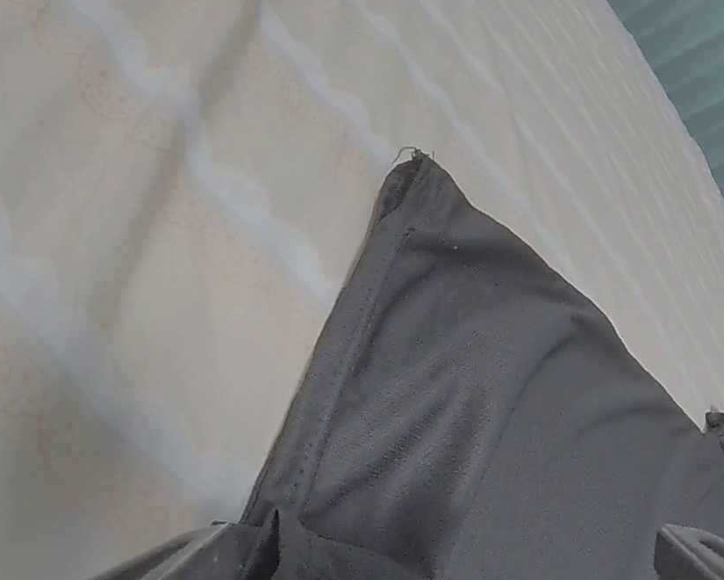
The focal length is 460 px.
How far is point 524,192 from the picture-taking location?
0.930 ft

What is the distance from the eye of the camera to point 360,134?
0.208 meters

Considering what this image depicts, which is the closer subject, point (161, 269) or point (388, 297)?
point (161, 269)

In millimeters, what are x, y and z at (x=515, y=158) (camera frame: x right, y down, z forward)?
(102, -90, 292)

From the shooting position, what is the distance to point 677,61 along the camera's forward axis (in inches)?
45.08

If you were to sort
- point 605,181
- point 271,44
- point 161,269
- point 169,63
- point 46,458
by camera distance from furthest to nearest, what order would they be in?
point 605,181 → point 271,44 → point 169,63 → point 161,269 → point 46,458

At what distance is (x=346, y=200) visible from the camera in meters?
0.190

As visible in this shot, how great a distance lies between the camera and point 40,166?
0.404 ft

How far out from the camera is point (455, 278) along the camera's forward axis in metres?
0.208

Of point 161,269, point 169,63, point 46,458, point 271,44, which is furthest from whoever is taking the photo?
point 271,44

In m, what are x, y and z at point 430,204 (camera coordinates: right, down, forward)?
(0.029, -0.037, 0.196)

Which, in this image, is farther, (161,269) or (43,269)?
(161,269)

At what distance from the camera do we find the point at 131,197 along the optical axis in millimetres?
137

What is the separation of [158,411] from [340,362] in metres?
0.062

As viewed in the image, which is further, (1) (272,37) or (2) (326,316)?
(1) (272,37)

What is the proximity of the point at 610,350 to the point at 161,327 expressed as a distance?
0.264 m

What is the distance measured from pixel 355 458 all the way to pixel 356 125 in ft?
0.479

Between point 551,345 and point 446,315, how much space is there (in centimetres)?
7.5

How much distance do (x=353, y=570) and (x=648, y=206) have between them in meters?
0.516

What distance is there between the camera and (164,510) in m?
0.114

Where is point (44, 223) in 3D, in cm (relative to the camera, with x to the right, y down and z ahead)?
(-9.1, -1.9, 11.9)

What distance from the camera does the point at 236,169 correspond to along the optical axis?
164 mm

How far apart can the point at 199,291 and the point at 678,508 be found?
1.207 ft
